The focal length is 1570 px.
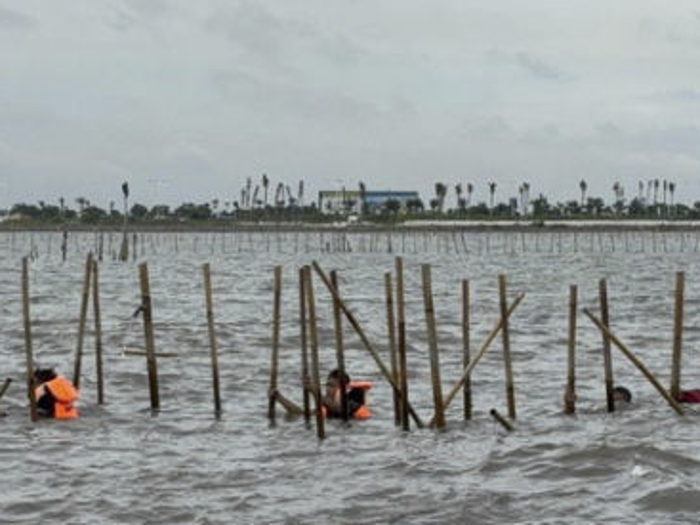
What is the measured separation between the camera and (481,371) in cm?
2514

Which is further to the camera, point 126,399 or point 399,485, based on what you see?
point 126,399

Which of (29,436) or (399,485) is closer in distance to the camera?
(399,485)

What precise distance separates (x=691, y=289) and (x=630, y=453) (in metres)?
38.5

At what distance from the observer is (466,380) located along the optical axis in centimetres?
1737

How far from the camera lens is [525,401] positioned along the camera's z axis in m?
21.1

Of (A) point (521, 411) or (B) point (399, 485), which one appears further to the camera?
(A) point (521, 411)

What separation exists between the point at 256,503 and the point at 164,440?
13.3 ft

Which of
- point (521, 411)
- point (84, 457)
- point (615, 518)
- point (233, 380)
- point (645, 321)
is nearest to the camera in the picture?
point (615, 518)

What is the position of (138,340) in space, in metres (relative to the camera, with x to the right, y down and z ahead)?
(-4.41, 1.63, 32.53)

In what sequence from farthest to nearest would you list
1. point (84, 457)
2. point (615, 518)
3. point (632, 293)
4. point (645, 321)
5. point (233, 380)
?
1. point (632, 293)
2. point (645, 321)
3. point (233, 380)
4. point (84, 457)
5. point (615, 518)

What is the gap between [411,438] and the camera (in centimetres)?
1723

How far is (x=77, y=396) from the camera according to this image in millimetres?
19244

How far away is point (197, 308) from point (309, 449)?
2601 cm

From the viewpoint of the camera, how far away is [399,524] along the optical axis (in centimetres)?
1286

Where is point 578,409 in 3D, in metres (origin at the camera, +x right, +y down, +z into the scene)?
(2.91, 1.87, 20.05)

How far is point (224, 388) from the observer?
22.9 meters

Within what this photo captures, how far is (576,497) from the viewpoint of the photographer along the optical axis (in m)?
14.1

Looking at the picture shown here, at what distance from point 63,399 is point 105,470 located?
3562mm

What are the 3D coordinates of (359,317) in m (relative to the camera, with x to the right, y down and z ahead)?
(0.24, 1.41, 39.99)

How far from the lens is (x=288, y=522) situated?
12.9 m

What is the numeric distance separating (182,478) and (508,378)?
4348 millimetres

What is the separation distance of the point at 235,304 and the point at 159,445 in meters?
26.7
